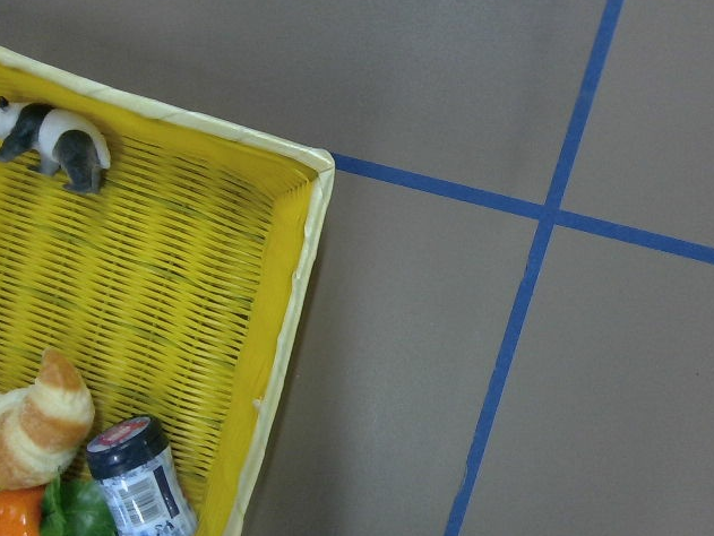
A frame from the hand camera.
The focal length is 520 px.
what is distance of pixel (x=377, y=387) to the camera
Round it. -> Pixel (x=377, y=387) appears at a camera distance of 0.36 m.
Measure the straight-line distance from pixel (x=25, y=349) to pixel (x=2, y=223). Round it. -> Going straight from pixel (x=25, y=349) to pixel (x=2, y=223) covers 0.09 m.
What's the camera depth reading for pixel (x=653, y=110)? Round it. -> The picture puts pixel (x=653, y=110) at a depth of 0.33 m.
Estimate depth: pixel (x=249, y=326). Round it. -> From the viewpoint of this photo, pixel (x=249, y=326) is 0.35 m away.
Please estimate how far pixel (x=144, y=74) lies from pixel (x=377, y=387). Round it. -> The distance from pixel (x=144, y=74) to pixel (x=377, y=387) is 0.26 m.
How far into the scene is pixel (x=45, y=266), counting from the camera? Round it. -> Pixel (x=45, y=266) lies at roughly 0.36 m from the camera.
What's the z-distance of pixel (x=2, y=223) from the camera? Round it. -> The picture puts pixel (x=2, y=223) at a depth of 0.36 m.
how far between pixel (x=45, y=266) and pixel (x=249, y=326)
Round it. -> Pixel (x=45, y=266) and pixel (x=249, y=326) are 0.15 m apart.
